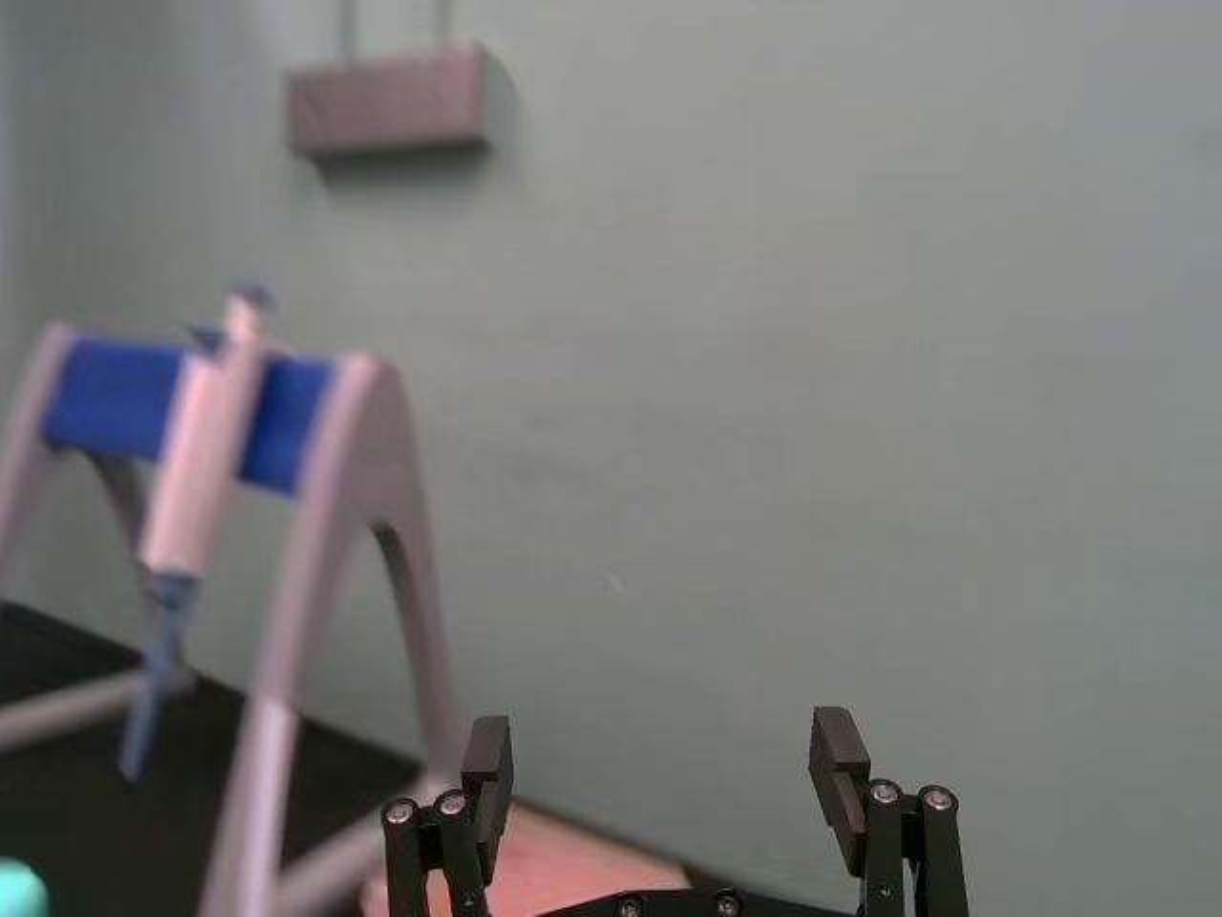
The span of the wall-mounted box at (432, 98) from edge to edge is 9.1 cm.
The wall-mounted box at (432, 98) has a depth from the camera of 74.5 cm.
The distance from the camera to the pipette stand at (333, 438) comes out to 34.2 cm.
